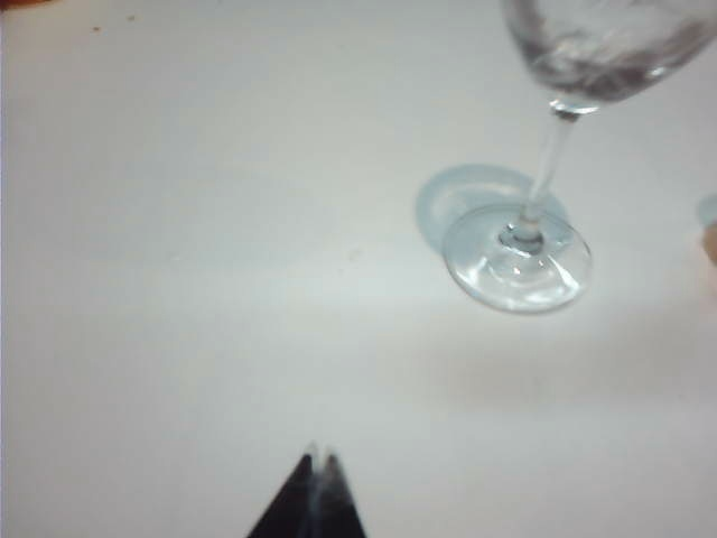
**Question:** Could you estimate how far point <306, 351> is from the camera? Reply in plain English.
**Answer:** Looking through the camera, point <306, 351> is about 23.1 centimeters away.

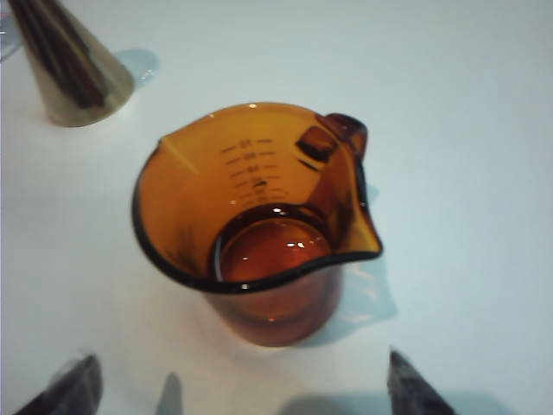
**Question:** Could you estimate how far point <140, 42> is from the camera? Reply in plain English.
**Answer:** Looking through the camera, point <140, 42> is about 25.8 centimeters away.

